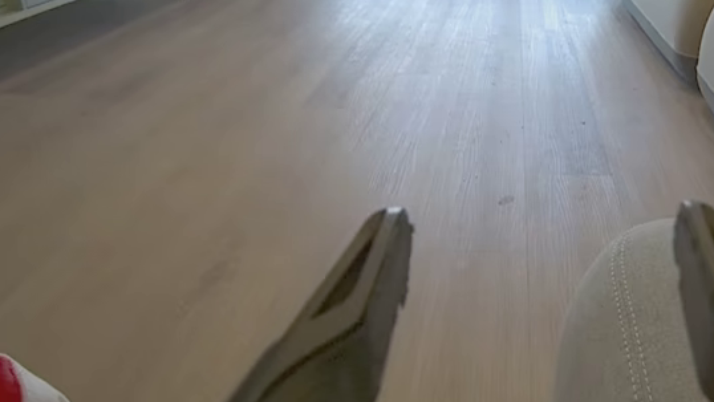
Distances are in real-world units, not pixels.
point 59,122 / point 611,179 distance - 1.18 m.
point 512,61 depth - 1.84 m.
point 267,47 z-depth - 2.03 m.
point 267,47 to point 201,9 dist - 0.51 m.
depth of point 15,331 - 1.00 m.
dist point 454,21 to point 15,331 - 1.64 m.
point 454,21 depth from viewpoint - 2.23 m.
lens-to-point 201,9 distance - 2.42 m.
